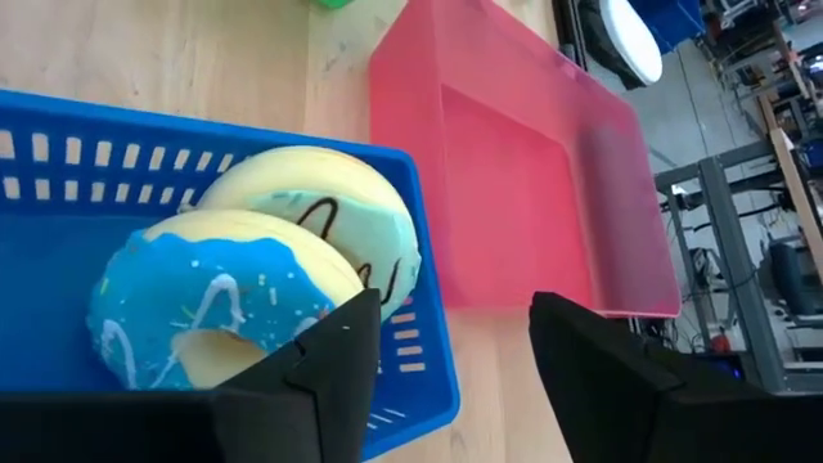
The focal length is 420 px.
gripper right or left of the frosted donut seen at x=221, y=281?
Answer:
right
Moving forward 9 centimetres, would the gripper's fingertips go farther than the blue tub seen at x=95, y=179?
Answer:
Yes
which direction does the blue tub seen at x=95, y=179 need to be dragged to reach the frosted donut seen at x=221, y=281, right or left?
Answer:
right
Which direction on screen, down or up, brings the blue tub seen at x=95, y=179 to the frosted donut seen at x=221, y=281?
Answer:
down
